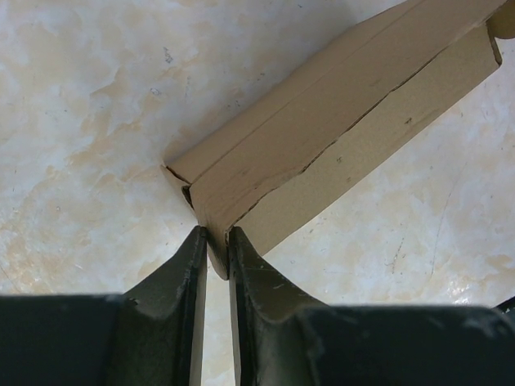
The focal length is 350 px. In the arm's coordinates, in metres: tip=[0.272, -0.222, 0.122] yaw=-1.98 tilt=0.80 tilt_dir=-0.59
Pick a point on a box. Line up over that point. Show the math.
Box: pixel (263, 175)
Where the gripper would land: (189, 203)
Gap right in the picture ~ 0.017 m
Gap up in the picture ~ 0.026 m
Picture right, in the arm's axes = (cos(yaw), sin(yaw)) = (cos(-1.98), sin(-1.98)) = (-0.398, -0.917)
Picture up, in the arm's axes = (-sin(yaw), cos(yaw)) = (0.917, -0.398)
Move = gap right * picture right + gap up * picture up = 0.017 * (-0.398, -0.917) + 0.026 * (0.917, -0.398) = (0.017, -0.026) m
Goal = tip + move = (0.272, -0.222) + (0.017, -0.026) = (0.289, -0.248) m
Length of the move = sqrt(0.017**2 + (-0.026)**2) = 0.031 m
Lined up before the move (within 0.02 m)? 0.031 >= 0.02, so no
